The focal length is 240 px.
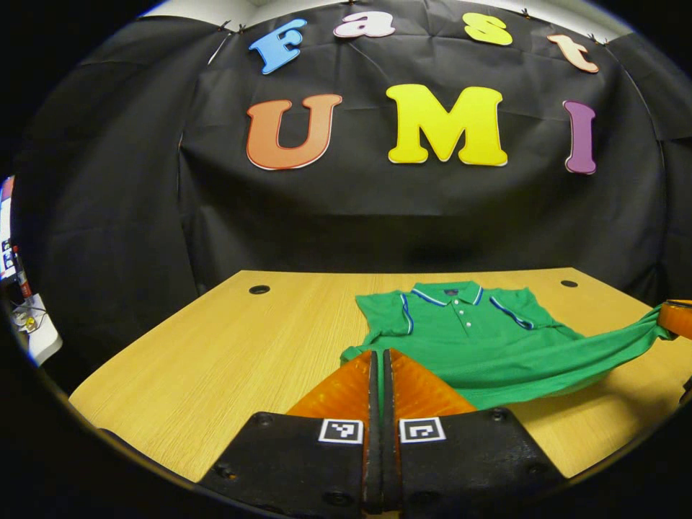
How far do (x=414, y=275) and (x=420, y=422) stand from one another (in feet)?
1.999

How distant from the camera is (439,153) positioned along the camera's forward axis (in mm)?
547

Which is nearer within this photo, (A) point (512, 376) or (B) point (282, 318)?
(A) point (512, 376)

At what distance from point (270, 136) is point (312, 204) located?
0.309 meters

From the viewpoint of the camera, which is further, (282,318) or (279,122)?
(279,122)

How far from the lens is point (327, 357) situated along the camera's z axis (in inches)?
12.80

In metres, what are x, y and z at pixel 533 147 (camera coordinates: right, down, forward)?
(0.545, -0.397, 0.442)

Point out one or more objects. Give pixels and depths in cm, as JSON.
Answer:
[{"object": "wooden table", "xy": [220, 360], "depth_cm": 30.3}, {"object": "green polo shirt", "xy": [473, 328], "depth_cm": 33.7}]

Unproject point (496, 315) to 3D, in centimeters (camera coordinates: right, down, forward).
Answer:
(28.6, 12.3, 36.4)

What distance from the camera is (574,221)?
47.2 cm

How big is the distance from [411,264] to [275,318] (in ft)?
1.359

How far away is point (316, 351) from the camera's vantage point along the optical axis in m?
0.340

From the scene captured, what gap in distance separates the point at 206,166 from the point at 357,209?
0.575m

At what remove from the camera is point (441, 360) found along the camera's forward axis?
268mm

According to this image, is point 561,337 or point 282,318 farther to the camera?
point 282,318

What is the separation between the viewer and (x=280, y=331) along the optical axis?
400 millimetres

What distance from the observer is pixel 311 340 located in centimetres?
37.0

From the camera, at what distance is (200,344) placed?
33.7cm
